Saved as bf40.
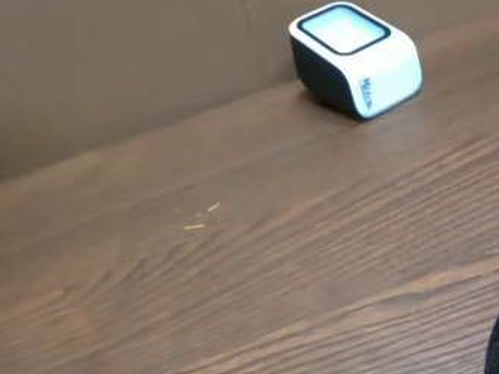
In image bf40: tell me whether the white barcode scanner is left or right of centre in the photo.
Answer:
right
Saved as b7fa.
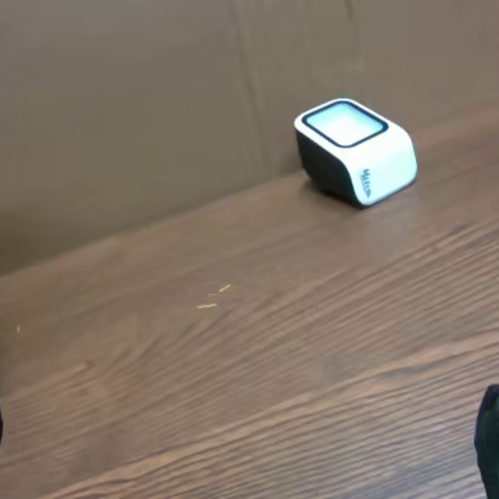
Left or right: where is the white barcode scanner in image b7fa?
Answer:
right
